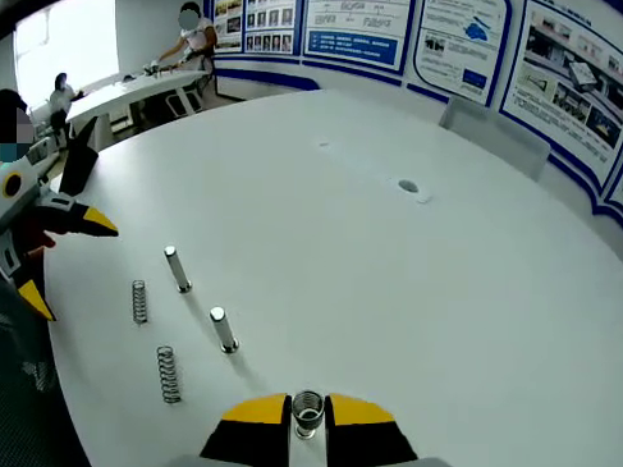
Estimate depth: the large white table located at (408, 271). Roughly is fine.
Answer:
roughly 12 in
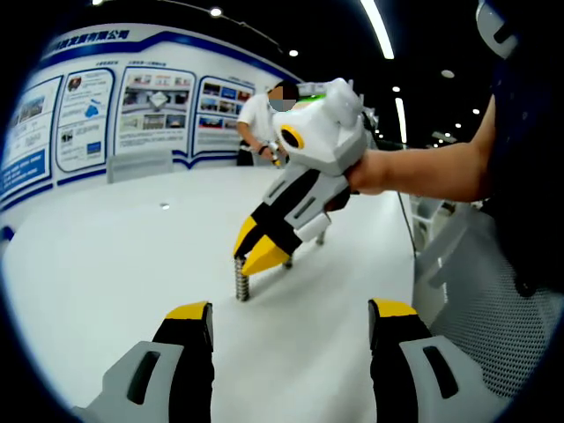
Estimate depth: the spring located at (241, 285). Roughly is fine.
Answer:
roughly 8 in
